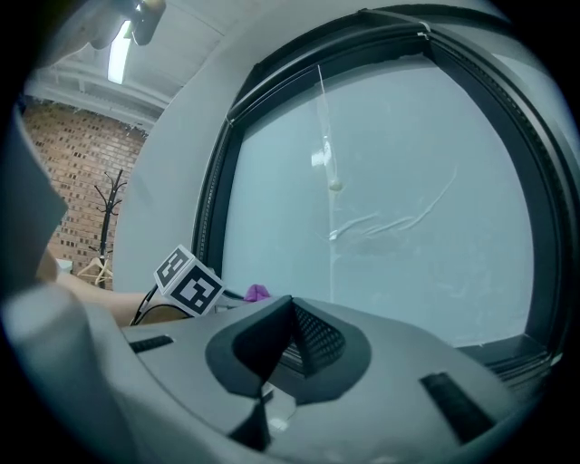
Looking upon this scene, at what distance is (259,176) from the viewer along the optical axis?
411 mm

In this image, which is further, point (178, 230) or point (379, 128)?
point (178, 230)

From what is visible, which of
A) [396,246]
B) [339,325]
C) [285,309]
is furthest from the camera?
[396,246]

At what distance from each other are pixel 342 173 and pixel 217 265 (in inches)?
18.96

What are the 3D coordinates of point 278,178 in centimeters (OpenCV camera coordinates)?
(-3.4, -13.9, 35.8)

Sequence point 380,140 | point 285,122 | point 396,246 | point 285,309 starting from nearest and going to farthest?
point 285,309
point 396,246
point 380,140
point 285,122

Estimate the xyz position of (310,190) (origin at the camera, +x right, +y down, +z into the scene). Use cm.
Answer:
(4.2, -8.6, 29.2)

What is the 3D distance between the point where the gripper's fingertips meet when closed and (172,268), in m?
0.15

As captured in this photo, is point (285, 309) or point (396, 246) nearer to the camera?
point (285, 309)

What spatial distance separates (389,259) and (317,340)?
0.587 ft

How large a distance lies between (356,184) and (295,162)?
6.77 inches

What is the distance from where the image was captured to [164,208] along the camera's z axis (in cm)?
38.2

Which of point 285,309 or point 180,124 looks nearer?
point 285,309

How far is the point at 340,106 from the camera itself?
10.97 inches

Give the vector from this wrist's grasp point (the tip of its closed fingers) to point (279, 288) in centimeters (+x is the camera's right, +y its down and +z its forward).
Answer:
(-1.9, 8.0, 18.9)

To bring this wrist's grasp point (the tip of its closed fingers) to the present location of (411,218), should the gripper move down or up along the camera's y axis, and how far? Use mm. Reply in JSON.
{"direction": "up", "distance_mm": 70}

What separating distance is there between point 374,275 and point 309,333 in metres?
0.17

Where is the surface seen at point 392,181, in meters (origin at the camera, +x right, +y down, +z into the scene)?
(0.174, -0.083, 0.196)

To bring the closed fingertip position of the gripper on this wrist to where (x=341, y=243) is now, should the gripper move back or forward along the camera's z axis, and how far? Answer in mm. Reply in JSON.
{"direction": "forward", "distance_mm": 129}

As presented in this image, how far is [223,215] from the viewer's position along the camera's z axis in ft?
1.57

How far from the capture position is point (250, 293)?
0.28m

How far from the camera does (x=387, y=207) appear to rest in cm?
19.7

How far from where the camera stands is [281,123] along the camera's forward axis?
0.40 m

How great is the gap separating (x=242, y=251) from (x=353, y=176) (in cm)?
35.4

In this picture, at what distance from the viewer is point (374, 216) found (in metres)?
0.21

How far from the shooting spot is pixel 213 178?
45.2 cm

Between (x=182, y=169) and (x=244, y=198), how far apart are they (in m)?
0.29
